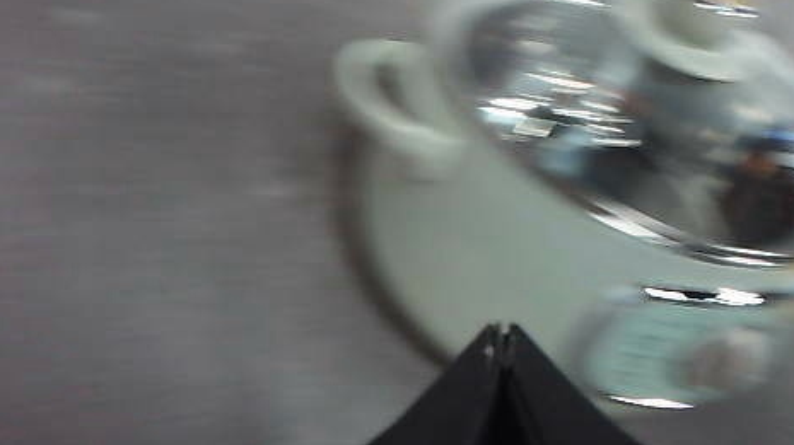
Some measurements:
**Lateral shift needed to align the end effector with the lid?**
Right 6.7 cm.

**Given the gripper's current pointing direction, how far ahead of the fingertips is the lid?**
Around 25.9 cm.

